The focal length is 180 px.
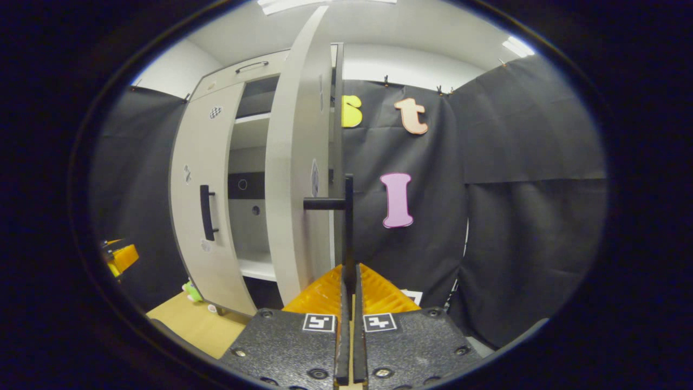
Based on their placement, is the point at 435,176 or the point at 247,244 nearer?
the point at 247,244

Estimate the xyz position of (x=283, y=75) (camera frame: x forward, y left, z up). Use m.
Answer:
(0.081, 0.042, 0.093)

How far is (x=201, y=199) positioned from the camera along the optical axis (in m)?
0.287

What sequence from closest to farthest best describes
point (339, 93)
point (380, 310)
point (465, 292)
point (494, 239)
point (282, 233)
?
1. point (380, 310)
2. point (282, 233)
3. point (339, 93)
4. point (494, 239)
5. point (465, 292)

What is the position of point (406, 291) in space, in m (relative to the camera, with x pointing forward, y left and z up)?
(0.613, -0.252, -0.445)

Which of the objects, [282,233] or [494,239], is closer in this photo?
[282,233]

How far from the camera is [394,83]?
2.853 feet

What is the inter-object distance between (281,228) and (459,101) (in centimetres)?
126.5

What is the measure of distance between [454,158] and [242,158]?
43.01 inches

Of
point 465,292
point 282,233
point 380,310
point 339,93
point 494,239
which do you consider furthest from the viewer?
point 465,292

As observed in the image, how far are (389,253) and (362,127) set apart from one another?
78.1cm

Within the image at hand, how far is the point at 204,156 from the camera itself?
0.314 meters

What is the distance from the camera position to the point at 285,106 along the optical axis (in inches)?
3.31

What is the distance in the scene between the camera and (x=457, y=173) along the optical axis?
85.2 centimetres

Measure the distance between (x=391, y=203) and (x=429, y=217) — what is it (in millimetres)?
249

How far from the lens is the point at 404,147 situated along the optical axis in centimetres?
85.6

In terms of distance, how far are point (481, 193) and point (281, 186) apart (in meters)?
0.995

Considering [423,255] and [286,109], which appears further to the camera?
[423,255]

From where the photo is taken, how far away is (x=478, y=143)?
705 millimetres

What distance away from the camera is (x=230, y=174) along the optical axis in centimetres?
61.9

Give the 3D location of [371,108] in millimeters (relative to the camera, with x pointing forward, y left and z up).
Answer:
(850, -135, 579)

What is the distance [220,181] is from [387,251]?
2.727 feet

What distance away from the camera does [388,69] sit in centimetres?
87.1
